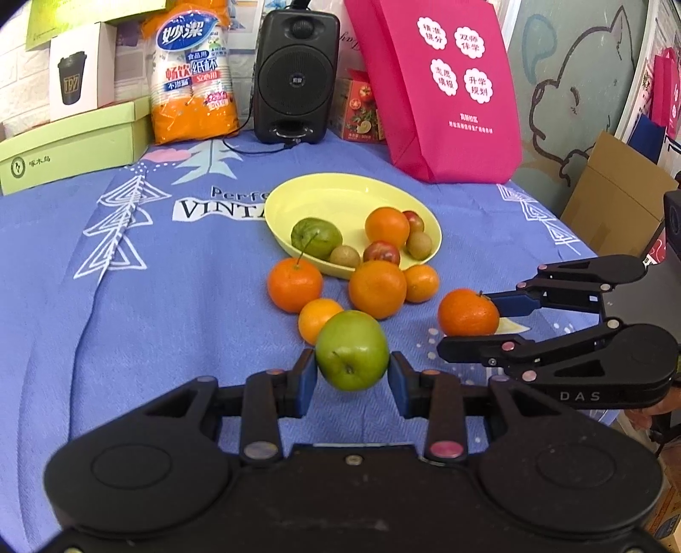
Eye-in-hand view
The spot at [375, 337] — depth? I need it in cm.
Approximately 14.6 centimetres
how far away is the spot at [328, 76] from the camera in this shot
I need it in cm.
Approximately 43.0 centimetres
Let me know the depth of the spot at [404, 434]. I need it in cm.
Approximately 17.3 centimetres
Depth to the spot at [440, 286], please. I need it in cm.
Approximately 28.5 centimetres
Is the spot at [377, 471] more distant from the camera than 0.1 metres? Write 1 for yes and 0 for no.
0
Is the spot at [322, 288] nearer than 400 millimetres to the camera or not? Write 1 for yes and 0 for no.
1
